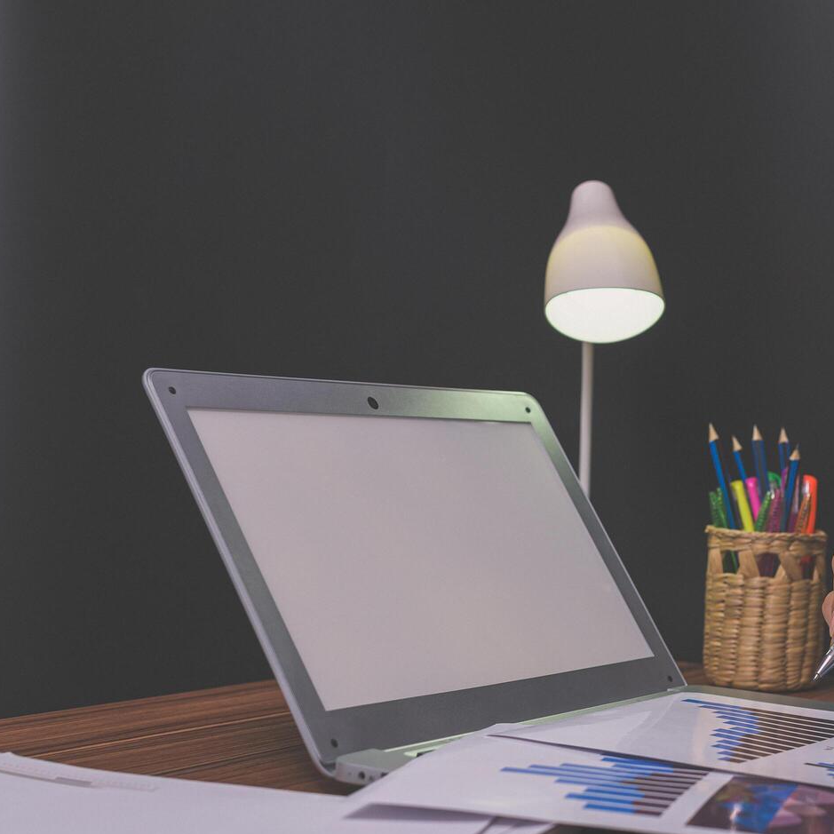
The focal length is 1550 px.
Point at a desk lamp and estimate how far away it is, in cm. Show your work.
Position in the image: (599, 289)
Opposite edges: (588, 494), (601, 182)
Size in the image = sqrt((601 - 588)^2 + (494 - 182)^2) = 312 px
Actual size ≈ 19.4 cm
Depth = focal length * actual size / size in the image = 1550 * 19.4 / 312 = 96.4 cm
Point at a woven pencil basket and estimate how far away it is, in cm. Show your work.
Position in the image: (764, 609)
Opposite edges: (759, 688), (767, 532)
Size in the image = sqrt((767 - 759)^2 + (688 - 532)^2) = 156 px
Actual size ≈ 9.2 cm
Depth = focal length * actual size / size in the image = 1550 * 9.2 / 156 = 91.4 cm
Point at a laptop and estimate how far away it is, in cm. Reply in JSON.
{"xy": [411, 563], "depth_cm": 75.0}
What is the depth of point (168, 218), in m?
0.937
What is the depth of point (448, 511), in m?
0.788
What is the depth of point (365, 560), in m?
0.734
